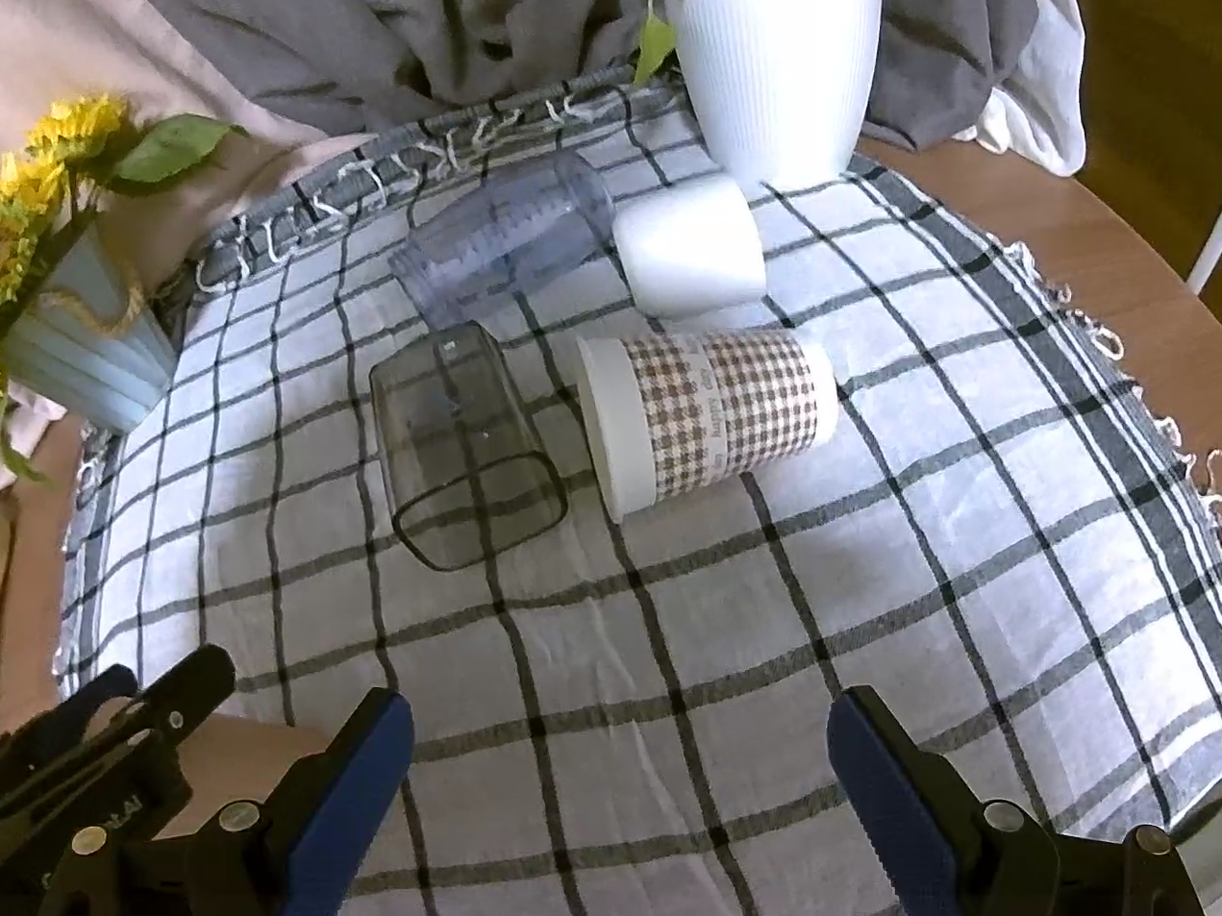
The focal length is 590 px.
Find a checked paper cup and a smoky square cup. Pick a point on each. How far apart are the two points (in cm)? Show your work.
Checked paper cup: pixel (707, 414), depth ≈ 20.0 cm
Smoky square cup: pixel (462, 448), depth ≈ 21.2 cm
Difference in the image plane ≈ 8.8 cm
Depth difference = 21.2 - 20.0 = 1.2 cm
Straight-line distance = √(difference in the image plane² + depth difference²) = √(8.8² + 1.2²) = 8.9 cm
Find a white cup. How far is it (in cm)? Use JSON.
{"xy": [686, 247], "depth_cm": 24.7}
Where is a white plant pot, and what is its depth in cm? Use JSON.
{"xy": [780, 74], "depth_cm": 25.5}
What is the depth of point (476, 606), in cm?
24.0
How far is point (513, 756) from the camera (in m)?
0.210
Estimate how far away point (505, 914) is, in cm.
18.3
